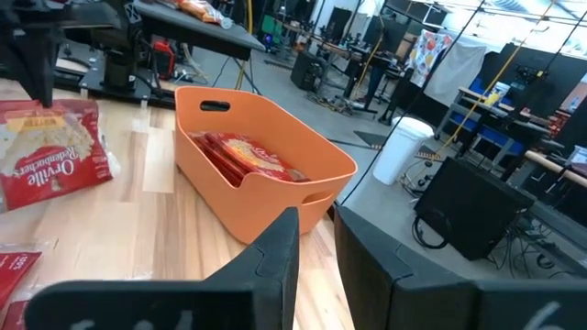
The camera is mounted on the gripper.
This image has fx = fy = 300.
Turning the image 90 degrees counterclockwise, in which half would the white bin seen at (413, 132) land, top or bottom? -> top
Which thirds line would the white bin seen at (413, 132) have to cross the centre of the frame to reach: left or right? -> left
